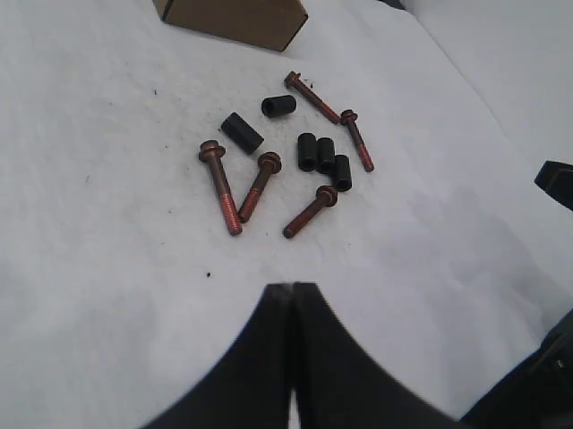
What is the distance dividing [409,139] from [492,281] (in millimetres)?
194

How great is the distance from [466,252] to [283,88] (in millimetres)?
265

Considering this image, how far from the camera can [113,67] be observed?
13.09 inches

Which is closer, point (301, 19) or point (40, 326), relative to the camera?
point (40, 326)

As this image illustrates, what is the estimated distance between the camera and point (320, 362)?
3.11 inches

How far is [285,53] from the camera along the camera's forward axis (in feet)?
1.641

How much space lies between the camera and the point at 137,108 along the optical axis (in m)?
0.324

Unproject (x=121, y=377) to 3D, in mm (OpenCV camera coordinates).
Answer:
(-81, 89, 218)

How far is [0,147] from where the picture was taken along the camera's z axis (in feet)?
0.813

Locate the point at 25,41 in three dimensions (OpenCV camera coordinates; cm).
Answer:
(-17.5, -10.3, 29.9)

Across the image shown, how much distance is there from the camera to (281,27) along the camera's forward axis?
1.521 feet

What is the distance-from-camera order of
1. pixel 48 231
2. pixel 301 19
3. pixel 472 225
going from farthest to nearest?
pixel 472 225 > pixel 301 19 > pixel 48 231

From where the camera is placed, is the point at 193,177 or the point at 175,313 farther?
the point at 193,177

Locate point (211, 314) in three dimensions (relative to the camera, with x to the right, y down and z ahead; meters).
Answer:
(-0.045, 0.071, 0.265)

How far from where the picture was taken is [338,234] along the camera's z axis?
1.235ft

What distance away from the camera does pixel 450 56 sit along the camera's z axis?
853mm

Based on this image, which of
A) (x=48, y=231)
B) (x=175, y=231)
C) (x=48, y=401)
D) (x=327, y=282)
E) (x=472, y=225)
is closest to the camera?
(x=48, y=401)

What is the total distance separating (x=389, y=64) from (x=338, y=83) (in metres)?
0.173

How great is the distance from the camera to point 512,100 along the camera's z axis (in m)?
0.779

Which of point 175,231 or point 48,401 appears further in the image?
point 175,231

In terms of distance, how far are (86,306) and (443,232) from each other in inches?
14.62

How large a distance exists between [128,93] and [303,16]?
22.1 cm

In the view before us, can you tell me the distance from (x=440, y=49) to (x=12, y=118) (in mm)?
797
